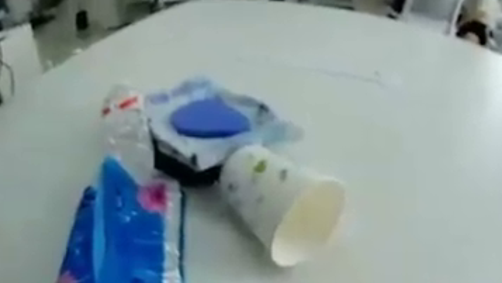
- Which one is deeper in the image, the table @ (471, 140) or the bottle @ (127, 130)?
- the table
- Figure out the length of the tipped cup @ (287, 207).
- 9.4cm
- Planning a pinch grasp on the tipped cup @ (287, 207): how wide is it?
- 5.7cm
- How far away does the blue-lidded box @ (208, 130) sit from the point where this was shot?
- 28.8cm
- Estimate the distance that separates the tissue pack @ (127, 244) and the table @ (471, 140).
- 42.9cm
